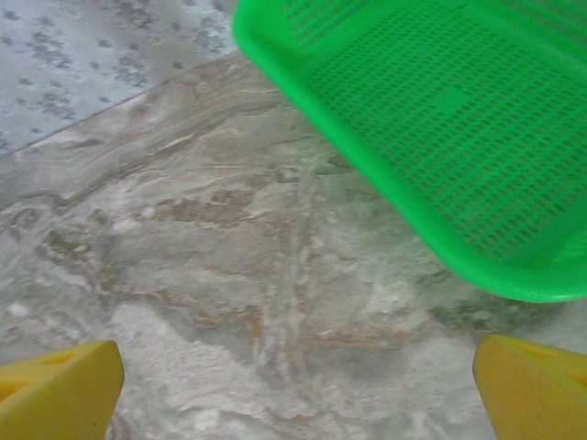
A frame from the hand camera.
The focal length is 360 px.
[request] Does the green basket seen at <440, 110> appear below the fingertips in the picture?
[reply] No
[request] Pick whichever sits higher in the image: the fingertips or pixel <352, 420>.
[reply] The fingertips
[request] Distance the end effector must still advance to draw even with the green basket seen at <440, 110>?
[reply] 28.0 cm
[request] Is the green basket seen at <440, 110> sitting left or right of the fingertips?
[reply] Right
